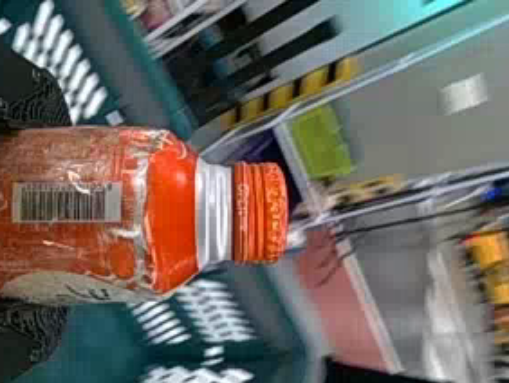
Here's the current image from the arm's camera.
The span of the orange cap from edge to edge is 2 centimetres.
A ruler laid along the orange cap would read about 4 centimetres.
The orange cap at [259, 237] and the bottle at [60, 215] sit about 7 centimetres from each other.
